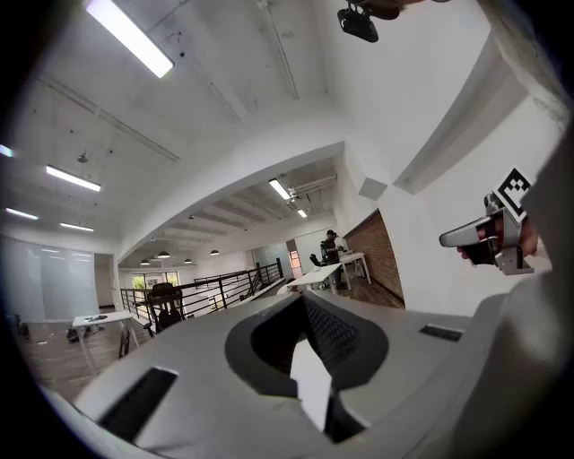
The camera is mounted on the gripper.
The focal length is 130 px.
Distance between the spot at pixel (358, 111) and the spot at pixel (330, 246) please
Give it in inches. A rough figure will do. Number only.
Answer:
106
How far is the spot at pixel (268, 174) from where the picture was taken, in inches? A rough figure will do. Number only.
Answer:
58
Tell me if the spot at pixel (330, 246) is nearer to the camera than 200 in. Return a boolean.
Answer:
True
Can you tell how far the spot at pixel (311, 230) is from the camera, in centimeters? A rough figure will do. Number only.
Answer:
476
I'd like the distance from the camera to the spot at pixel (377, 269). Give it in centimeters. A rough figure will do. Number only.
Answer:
225
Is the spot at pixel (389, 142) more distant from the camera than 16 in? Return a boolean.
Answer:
True
